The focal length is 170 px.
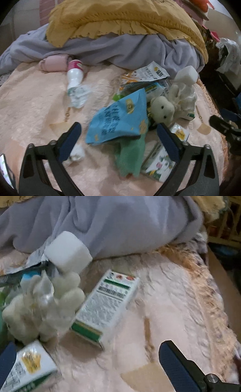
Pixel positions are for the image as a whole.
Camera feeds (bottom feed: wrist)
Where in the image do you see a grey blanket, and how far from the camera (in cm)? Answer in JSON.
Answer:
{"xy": [111, 217], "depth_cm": 20.7}

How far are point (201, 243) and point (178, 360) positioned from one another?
0.308 metres

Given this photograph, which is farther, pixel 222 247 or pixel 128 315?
pixel 222 247

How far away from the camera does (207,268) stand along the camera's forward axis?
280 millimetres

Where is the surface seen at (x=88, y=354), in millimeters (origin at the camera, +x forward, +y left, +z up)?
(197, 37, -75)

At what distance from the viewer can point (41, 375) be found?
144mm

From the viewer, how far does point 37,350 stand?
0.164 metres

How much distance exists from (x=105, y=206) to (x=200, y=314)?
7.59 inches

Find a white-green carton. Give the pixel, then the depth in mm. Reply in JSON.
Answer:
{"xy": [26, 373], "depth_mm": 142}

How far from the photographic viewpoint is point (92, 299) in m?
0.213

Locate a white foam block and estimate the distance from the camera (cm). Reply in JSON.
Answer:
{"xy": [68, 251], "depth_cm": 16.5}

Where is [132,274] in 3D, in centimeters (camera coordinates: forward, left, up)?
(26.6, -2.0, 3.0)

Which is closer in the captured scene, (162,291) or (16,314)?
(16,314)

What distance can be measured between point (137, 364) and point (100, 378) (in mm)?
46

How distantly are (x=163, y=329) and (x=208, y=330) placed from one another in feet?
0.215

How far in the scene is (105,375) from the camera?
0.592 feet

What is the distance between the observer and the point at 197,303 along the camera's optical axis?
0.753 ft

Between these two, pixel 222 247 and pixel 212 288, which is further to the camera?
pixel 222 247

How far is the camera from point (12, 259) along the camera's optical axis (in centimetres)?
28.5

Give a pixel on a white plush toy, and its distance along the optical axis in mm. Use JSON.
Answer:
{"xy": [39, 310], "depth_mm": 160}

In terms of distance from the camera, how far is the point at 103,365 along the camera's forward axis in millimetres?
189
